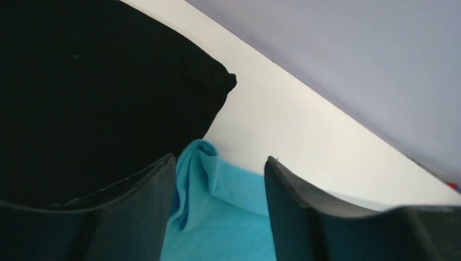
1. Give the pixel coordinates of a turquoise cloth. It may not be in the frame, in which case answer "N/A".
(228, 217)
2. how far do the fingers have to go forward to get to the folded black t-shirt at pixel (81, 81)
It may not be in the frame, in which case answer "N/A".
0.048 metres
